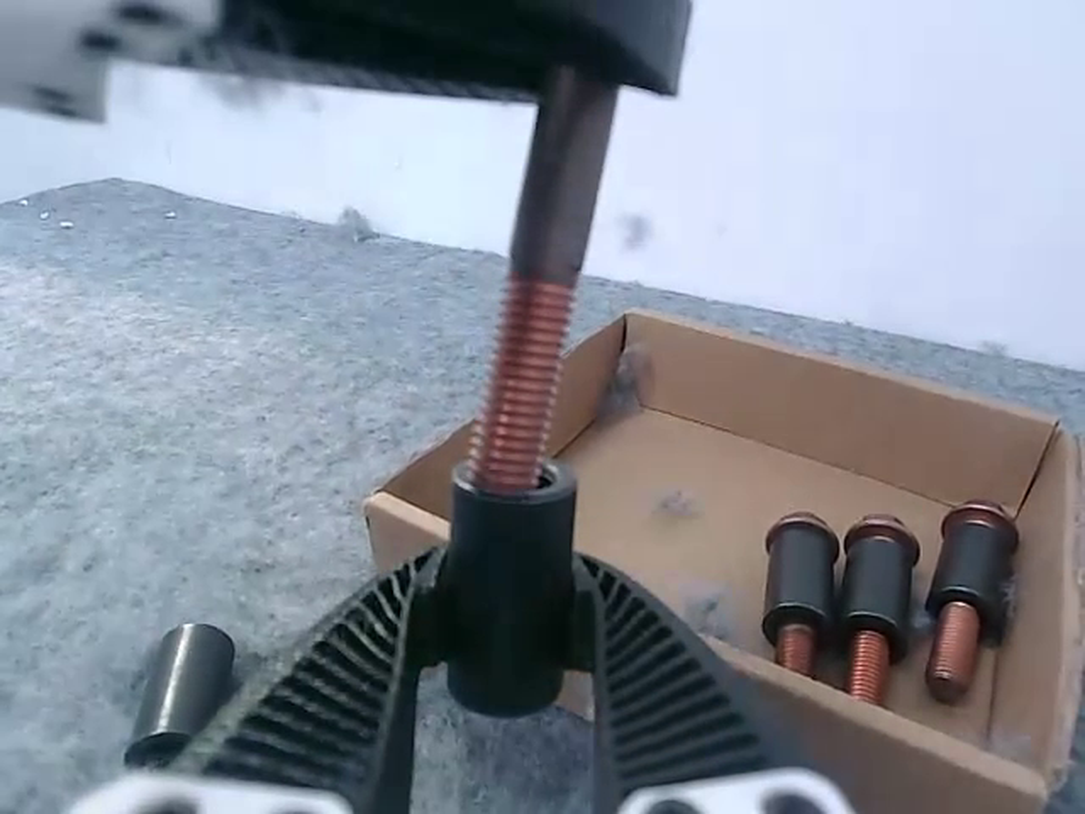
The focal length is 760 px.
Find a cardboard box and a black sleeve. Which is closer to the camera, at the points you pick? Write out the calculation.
Cardboard box: pixel (846, 418), depth ≈ 26.7 cm
Black sleeve: pixel (512, 545), depth ≈ 10.6 cm
Depths: 10.6 < 26.7
Answer: black sleeve
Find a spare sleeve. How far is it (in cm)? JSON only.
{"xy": [177, 689], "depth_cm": 17.9}
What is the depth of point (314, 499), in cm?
25.7
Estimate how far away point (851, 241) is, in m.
0.38
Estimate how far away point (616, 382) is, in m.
0.30
